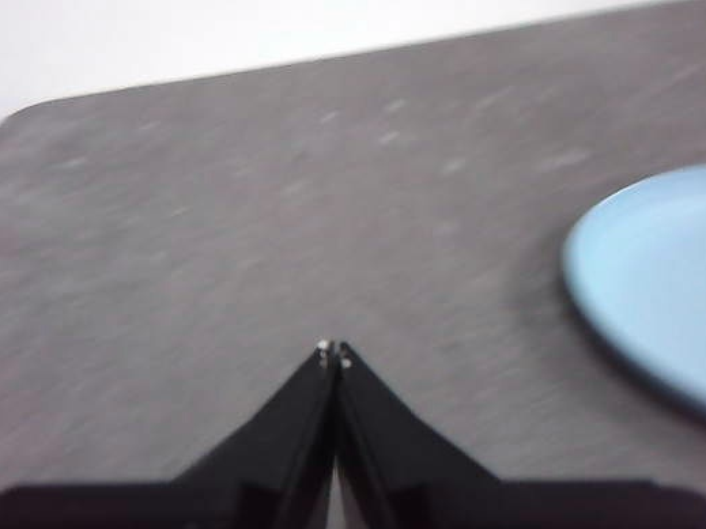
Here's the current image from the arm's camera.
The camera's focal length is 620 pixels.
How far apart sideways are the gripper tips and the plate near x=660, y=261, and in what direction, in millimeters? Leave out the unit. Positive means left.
-175

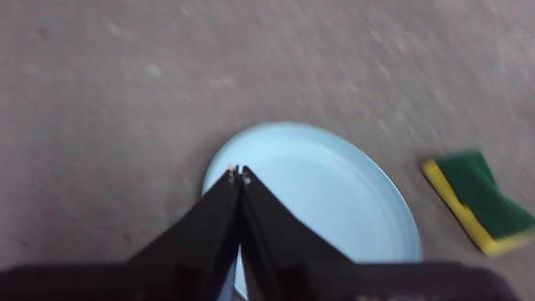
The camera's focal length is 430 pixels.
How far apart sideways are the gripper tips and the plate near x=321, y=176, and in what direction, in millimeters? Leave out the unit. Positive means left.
-84

